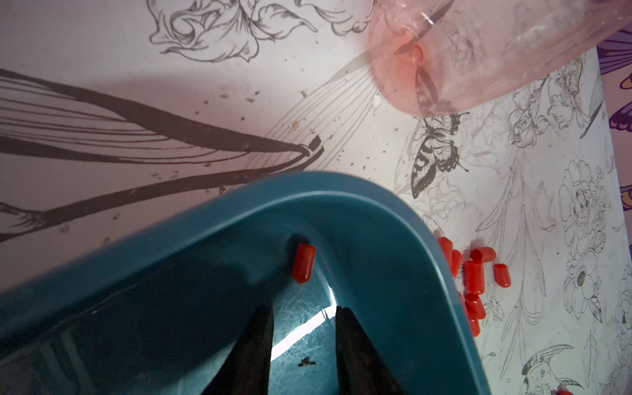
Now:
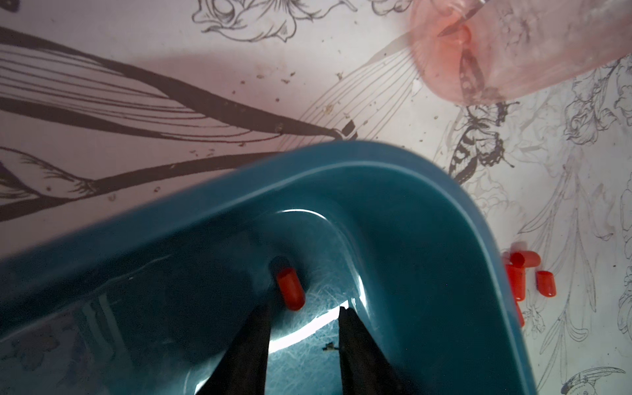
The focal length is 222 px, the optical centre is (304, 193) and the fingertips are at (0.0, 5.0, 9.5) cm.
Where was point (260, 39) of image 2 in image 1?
[222, 59]
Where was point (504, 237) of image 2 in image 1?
[464, 236]
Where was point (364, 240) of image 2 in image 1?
[334, 252]
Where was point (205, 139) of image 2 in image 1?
[168, 161]
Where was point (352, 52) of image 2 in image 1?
[315, 70]
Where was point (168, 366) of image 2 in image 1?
[136, 391]
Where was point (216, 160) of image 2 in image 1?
[181, 182]
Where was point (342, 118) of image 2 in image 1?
[308, 134]
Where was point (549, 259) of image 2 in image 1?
[503, 253]
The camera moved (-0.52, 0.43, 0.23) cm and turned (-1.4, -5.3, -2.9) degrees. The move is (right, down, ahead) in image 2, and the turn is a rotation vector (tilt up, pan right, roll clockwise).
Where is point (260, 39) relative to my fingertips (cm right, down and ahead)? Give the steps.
Same point in image 1: (222, 59)
Lens distortion: small
With the camera's turn undone = (222, 59) rotated by (1.4, 5.3, 2.9) degrees = (250, 52)
Shift in y = 52 - 39 = 13 px
Pixels from centre = 52 - 193 = -141 px
Depth = (focal length * move down - pixels from centre * move ahead) / shift = (222 * 0.43 - (-141) * 0.23) / 13 = (95.46 - (-32.43)) / 13 = 127.89 / 13 = 9.8 cm
Right of the camera ≈ -2.0 cm
Down from the camera ≈ -6.4 cm
Offset = (right, down, depth) - fingertips = (-2.0, -6.4, 9.8) - (0.0, 5.0, 9.5) = (-2.0, -11.4, 0.3) cm
Would the fingertips close on that exact spot? no
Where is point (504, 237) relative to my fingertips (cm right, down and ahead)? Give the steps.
Same point in image 1: (464, 236)
Lens distortion: small
With the camera's turn undone = (464, 236) rotated by (1.4, 5.3, 2.9) degrees = (494, 243)
Shift in x = 494 - 504 = -10 px
Pixels from centre = 494 - 304 = 190 px
Depth = (focal length * move right - pixels from centre * move ahead) / shift = (222 * (-0.52) - 190 * 0.23) / (-10) = (-115.44 - 43.7) / (-10) = -159.14 / (-10) = 15.9 cm
Right of the camera ≈ 14.4 cm
Down from the camera ≈ 2.9 cm
Offset = (right, down, depth) - fingertips = (14.4, 2.9, 15.9) - (0.0, 5.0, 9.5) = (14.4, -2.1, 6.4) cm
Would the fingertips close on that exact spot? no
